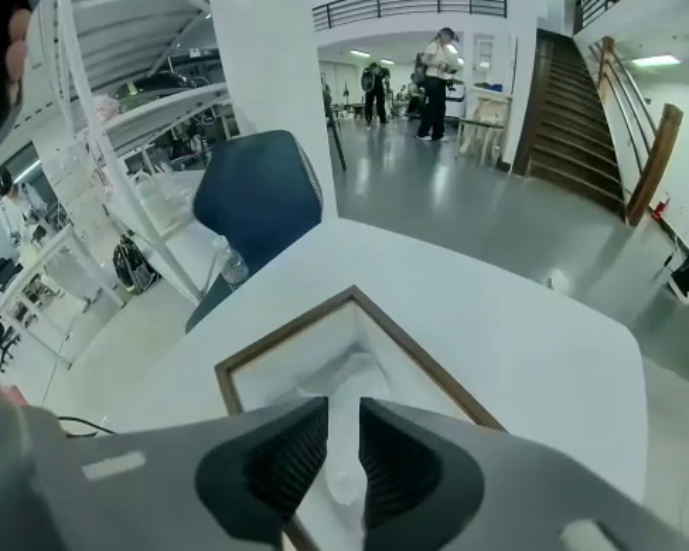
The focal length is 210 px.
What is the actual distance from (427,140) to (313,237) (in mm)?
3359

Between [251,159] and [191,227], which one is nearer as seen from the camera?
[251,159]

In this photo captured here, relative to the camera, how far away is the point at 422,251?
1.087ft

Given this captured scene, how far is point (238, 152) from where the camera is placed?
588 millimetres

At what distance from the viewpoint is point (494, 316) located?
0.773ft

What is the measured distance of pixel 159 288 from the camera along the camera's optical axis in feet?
4.48

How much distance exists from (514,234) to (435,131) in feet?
8.37

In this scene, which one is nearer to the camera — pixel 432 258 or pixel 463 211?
pixel 432 258

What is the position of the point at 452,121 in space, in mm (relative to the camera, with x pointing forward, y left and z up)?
(3619, -2144, 3183)

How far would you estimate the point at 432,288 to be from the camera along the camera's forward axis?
0.914 feet

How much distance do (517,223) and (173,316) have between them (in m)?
2.32

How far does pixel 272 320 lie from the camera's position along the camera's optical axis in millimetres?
268

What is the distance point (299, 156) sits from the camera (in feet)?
1.90

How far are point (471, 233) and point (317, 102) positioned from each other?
1.05 metres

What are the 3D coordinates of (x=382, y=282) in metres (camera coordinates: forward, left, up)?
(0.295, -0.053, -0.009)

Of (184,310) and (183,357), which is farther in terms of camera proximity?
(184,310)

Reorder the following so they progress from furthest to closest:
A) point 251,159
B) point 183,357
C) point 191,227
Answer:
point 191,227 > point 251,159 > point 183,357

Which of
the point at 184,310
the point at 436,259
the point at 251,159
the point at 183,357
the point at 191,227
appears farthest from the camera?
the point at 184,310

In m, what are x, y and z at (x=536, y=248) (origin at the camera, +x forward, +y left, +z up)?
(0.988, -1.109, 0.180)

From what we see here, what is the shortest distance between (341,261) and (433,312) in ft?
0.52

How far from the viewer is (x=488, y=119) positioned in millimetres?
1663

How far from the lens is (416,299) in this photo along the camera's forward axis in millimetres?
268

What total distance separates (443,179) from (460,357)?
6.431 ft
